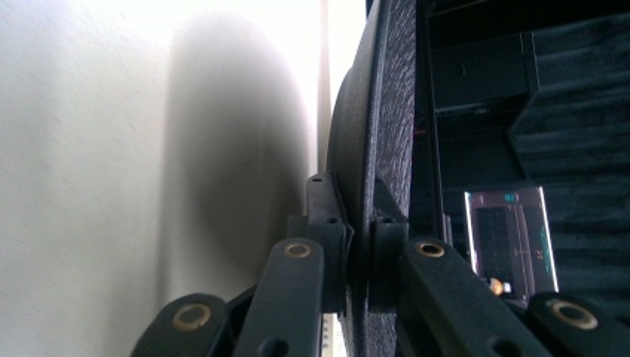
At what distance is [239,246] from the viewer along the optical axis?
17.5 cm

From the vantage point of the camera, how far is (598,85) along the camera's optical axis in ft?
5.34

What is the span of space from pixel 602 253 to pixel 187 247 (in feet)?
6.84

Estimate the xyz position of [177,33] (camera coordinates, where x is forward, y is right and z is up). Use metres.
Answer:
(0.148, -0.063, 0.067)

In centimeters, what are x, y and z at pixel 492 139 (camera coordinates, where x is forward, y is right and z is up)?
(173.7, 96.3, 21.3)

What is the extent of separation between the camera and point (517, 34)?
139.6cm

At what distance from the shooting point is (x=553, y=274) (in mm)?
1451

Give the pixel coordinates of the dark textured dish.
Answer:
(387, 134)

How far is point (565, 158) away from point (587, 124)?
19.8 cm

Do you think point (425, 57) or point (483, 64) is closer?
point (425, 57)

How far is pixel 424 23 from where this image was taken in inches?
49.91

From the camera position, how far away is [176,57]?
14.6 cm

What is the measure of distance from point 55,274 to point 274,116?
15.5 centimetres

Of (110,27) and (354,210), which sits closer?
(354,210)

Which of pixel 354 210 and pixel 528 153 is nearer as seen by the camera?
pixel 354 210

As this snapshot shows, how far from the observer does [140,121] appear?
4.95 inches

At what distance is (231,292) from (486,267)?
66.31 inches

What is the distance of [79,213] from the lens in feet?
0.33
